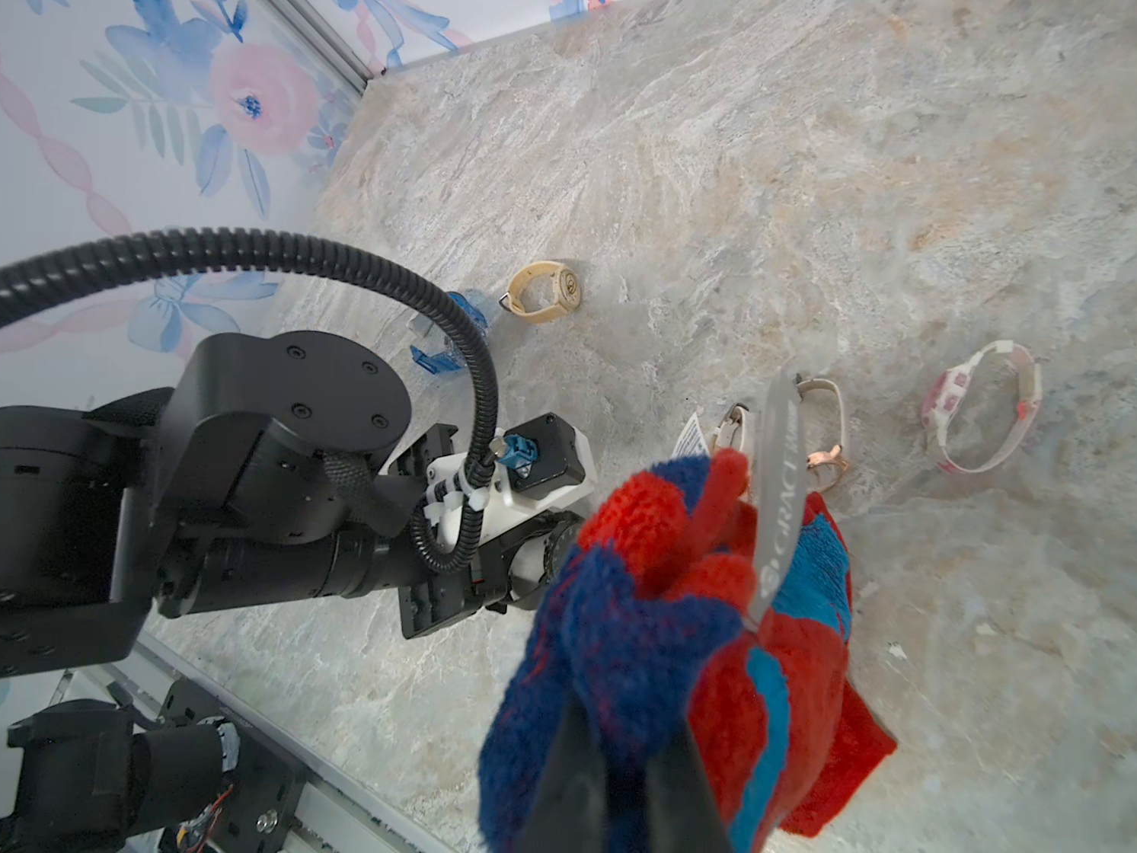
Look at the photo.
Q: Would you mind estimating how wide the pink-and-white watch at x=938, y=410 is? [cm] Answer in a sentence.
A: The real width of the pink-and-white watch at x=938, y=410 is roughly 6.8cm.
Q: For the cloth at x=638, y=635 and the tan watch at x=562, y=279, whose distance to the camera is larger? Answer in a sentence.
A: Given the cloth at x=638, y=635 and the tan watch at x=562, y=279, the farther one from the lens is the tan watch.
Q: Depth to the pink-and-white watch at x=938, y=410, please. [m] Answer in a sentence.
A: Along the camera's viewing axis, the pink-and-white watch at x=938, y=410 is 0.271m out.
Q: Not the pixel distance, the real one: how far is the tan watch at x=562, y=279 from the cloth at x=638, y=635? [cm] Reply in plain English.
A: Straight-line distance, the tan watch at x=562, y=279 to the cloth at x=638, y=635: 36.9cm.
